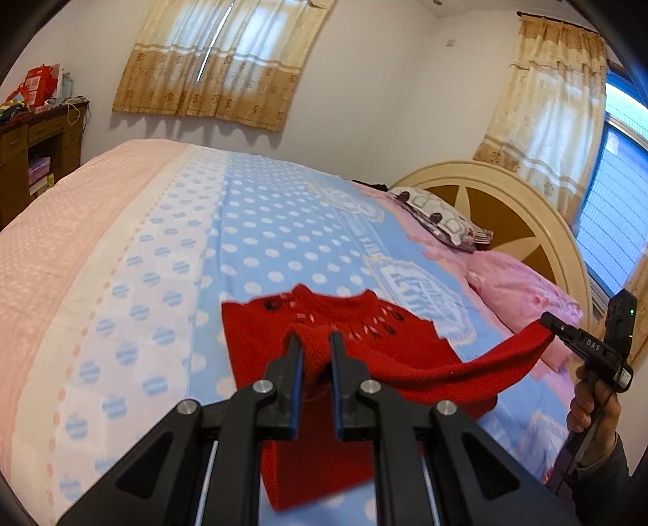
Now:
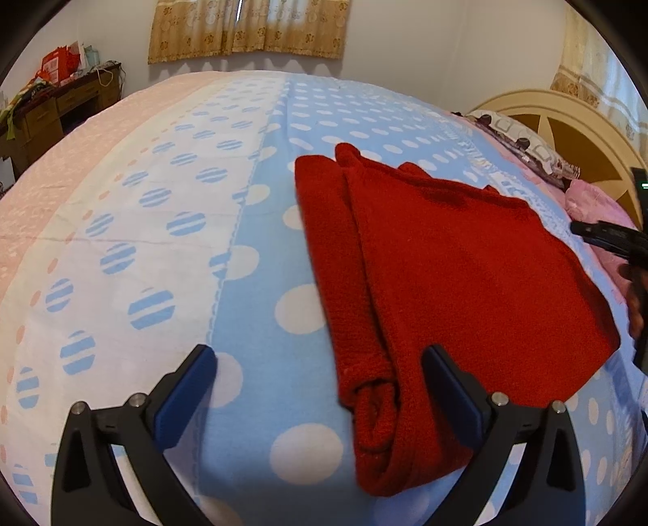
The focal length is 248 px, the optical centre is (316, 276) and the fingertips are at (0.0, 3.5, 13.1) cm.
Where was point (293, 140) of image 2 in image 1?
[223, 268]
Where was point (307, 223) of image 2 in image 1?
[229, 343]
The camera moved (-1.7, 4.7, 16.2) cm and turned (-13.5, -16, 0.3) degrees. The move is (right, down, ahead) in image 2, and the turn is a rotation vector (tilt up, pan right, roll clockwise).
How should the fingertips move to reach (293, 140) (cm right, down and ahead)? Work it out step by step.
In image 1: (223, 268)
Lens distortion: too large to triangulate
Depth by eye ≈ 27.1 cm
Right of the camera ≈ -2.7 cm
Down from the camera ≈ -16.7 cm
From the fingertips = (right, down, depth) - fingertips = (-2.7, -16.7, 27.1) - (0.0, 3.5, 13.1) = (-2.7, -20.2, 14.0) cm
Would the fingertips close on that exact spot? no
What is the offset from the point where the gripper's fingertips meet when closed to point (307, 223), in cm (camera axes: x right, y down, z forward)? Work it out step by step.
In image 1: (229, 343)
Lens distortion: too large to triangulate
Depth by eye ≈ 14.9 cm
Right of the camera = (x - centre x) × depth / focal length = (307 - 316) × 14.9 / 248 = -0.5 cm
Down from the camera = (y - centre y) × depth / focal length = (223 - 276) × 14.9 / 248 = -3.2 cm
From the fingertips = (right, down, depth) - fingertips = (-0.5, -3.2, 14.9) - (0.0, 3.5, 13.1) = (-0.5, -6.7, 1.8) cm
Would the fingertips close on that exact spot? no
